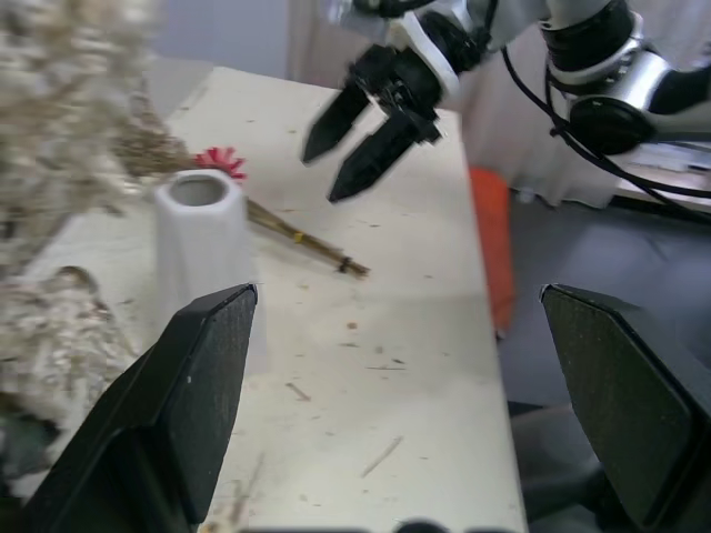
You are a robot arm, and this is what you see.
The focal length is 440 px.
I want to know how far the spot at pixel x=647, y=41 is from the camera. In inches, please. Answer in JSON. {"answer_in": 13.1}
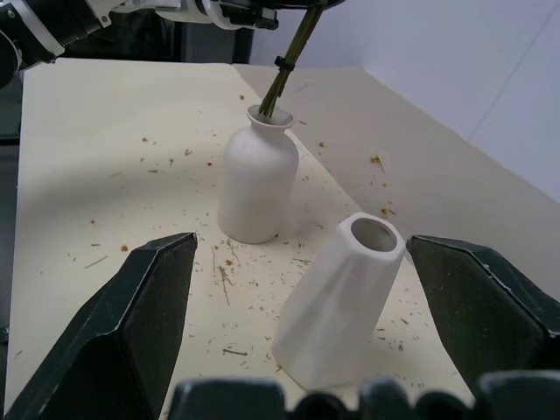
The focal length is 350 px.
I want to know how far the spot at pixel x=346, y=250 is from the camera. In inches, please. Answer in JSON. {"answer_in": 8.2}
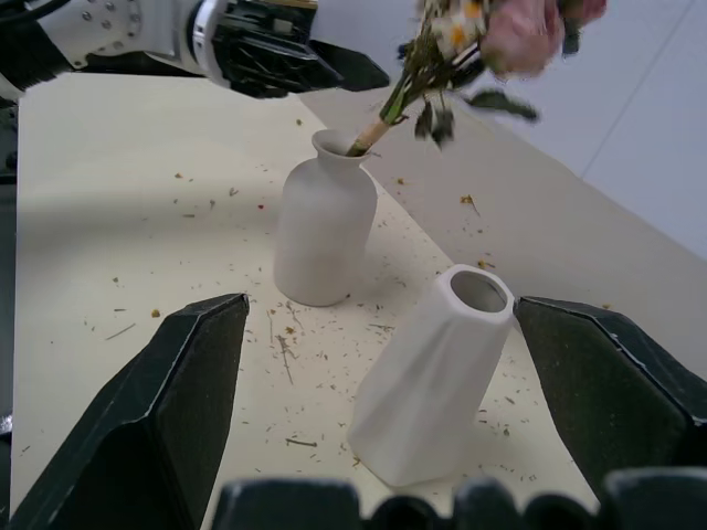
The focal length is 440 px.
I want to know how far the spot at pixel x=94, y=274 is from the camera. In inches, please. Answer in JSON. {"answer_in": 13.8}
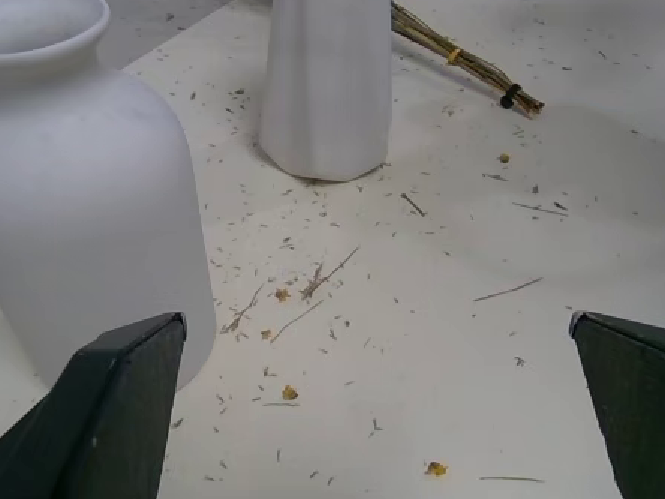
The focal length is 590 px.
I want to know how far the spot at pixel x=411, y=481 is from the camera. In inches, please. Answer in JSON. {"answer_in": 8.3}
